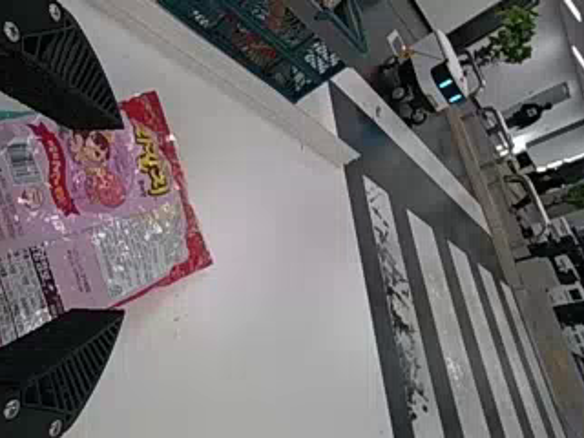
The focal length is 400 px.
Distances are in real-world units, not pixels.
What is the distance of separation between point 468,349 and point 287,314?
3400 millimetres

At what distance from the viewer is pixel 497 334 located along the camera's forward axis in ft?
14.155

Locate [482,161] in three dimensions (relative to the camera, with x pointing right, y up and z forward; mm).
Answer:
(3298, 1005, 7171)

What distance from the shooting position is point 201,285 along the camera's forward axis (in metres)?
0.403

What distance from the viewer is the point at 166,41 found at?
0.495 meters

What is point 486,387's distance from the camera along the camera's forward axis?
3.427m

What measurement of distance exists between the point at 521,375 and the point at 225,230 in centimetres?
500.5

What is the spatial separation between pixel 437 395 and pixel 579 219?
1327.3cm

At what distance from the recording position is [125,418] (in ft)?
0.961

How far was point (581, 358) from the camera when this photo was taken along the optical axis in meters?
7.772

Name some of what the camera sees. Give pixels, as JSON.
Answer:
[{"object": "pink bag", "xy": [86, 199]}]

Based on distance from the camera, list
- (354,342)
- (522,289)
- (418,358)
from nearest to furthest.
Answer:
(354,342) → (418,358) → (522,289)

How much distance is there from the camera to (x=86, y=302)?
0.924 feet

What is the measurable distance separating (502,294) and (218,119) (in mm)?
5614

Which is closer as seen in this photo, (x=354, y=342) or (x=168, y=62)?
(x=168, y=62)

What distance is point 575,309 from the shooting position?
7766mm

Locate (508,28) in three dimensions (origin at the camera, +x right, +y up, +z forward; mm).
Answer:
(3869, 3443, 7411)

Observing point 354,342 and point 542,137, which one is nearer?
point 354,342
